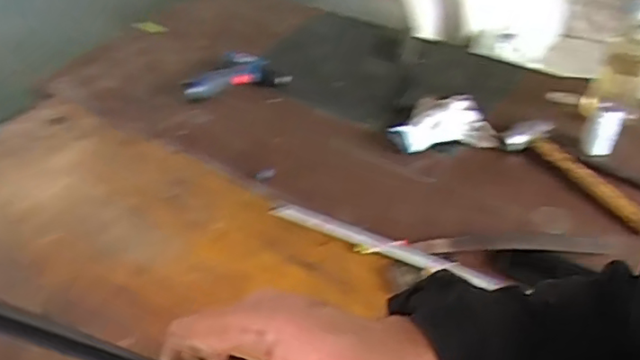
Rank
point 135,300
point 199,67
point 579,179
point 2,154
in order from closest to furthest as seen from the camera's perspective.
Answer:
point 135,300
point 579,179
point 2,154
point 199,67

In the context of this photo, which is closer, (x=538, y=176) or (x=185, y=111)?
(x=538, y=176)

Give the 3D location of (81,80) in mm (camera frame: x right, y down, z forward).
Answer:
(-616, -256, 1508)

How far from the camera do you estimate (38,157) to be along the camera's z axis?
119.2 centimetres

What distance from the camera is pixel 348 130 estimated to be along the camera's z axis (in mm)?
1173

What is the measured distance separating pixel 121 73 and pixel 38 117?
0.921ft

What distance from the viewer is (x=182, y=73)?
4.743ft

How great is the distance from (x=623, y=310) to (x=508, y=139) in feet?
2.61

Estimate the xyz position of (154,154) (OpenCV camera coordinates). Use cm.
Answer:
(-32.7, -5.0, 115.2)

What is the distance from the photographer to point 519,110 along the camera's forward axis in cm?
126.8

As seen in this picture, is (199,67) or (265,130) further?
(199,67)

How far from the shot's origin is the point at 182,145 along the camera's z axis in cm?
123.7

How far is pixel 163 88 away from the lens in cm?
145.1

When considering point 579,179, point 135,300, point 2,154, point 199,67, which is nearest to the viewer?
point 135,300

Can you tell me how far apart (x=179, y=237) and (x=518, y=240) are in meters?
0.57

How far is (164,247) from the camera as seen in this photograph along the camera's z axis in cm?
98.6

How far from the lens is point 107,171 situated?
1.15 meters

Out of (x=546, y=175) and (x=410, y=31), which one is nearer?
(x=546, y=175)

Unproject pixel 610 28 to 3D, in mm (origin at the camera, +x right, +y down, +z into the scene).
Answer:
(1154, -601, 2349)

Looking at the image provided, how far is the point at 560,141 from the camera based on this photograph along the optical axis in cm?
117.8

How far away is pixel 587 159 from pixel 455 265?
1.425 feet

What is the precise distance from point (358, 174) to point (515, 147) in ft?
1.02

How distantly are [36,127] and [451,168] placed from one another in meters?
0.87
